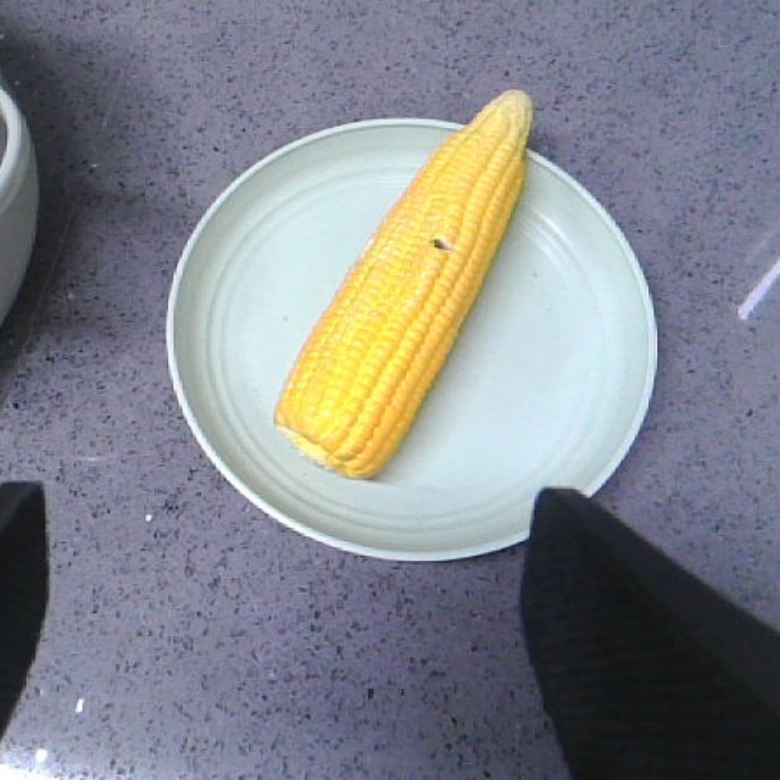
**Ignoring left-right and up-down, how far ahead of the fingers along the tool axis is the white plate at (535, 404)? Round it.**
22 centimetres

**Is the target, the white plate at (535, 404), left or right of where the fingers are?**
Right

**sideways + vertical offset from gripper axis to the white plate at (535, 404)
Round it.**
Right: 10 centimetres / down: 8 centimetres

